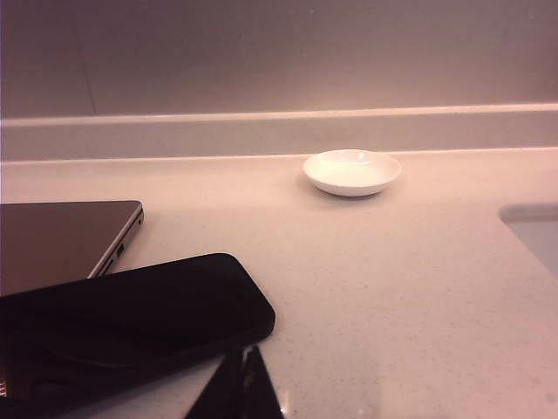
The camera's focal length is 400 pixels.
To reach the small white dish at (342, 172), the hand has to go right.
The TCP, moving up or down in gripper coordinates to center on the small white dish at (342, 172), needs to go 11.5 cm down.
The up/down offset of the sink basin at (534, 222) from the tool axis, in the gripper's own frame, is 11.3 cm down.
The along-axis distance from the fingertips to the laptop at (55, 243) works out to 17.6 cm.
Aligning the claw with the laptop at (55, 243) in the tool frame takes 16.7 cm to the left and 9.8 cm down.
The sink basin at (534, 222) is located 34.6 cm from the end effector's fingertips.
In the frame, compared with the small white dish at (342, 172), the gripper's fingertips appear lower.
